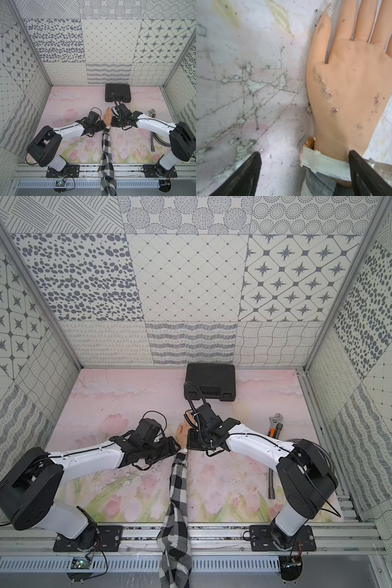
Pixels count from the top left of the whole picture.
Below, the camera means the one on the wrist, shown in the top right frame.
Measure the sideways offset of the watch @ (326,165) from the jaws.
0.020 metres to the right

